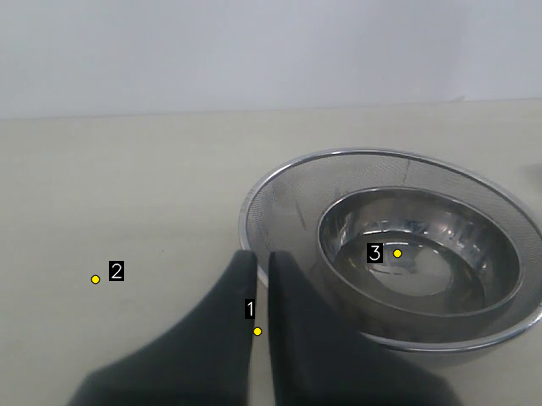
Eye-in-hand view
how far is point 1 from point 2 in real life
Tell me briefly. Point 1 lies at a distance from point 2 of about 15.5 centimetres.
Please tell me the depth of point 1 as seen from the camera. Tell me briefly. From the lens, point 1 is about 32.4 centimetres away.
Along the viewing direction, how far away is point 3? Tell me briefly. Point 3 lies at roughly 33.3 centimetres from the camera.
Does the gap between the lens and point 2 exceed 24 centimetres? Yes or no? yes
